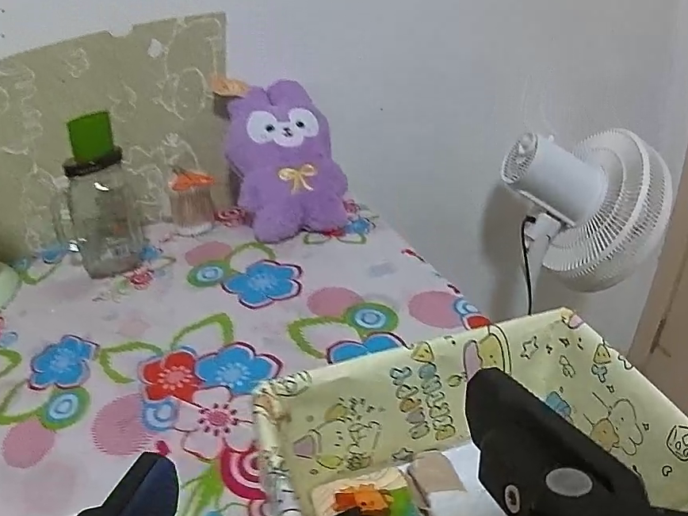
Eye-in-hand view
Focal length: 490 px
Compare the white fan at [605, 199] with the purple plush: which one is closer to the camera? Reply in plain English.
I'd say the purple plush.
Planning a pinch grasp: is the purple plush narrower than the 200 mm finger gap?
Yep.
